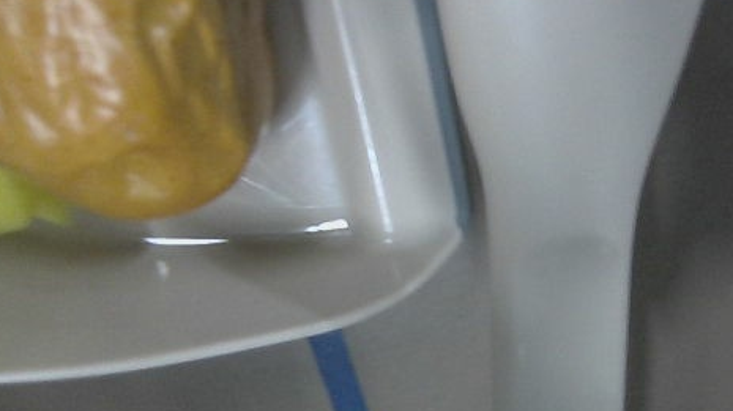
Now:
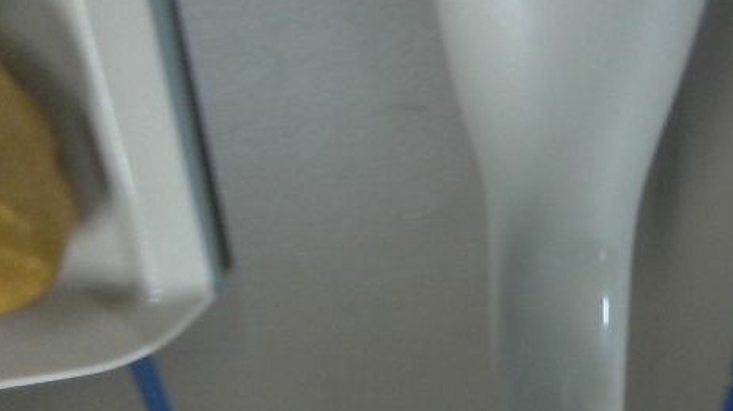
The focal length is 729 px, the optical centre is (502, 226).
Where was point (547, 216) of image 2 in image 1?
moved
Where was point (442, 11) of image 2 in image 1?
moved
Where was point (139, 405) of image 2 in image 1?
out of view
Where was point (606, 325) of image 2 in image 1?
moved
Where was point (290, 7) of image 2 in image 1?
out of view
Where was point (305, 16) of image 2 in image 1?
out of view
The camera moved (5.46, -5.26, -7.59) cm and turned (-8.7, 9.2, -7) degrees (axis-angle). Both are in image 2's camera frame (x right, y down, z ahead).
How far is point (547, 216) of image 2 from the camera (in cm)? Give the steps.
Same point in image 1: it moved, so can't triangulate
Depth ≈ 11.3 cm
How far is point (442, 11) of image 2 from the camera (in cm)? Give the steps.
Same point in image 1: it moved, so can't triangulate
Depth ≈ 10.8 cm
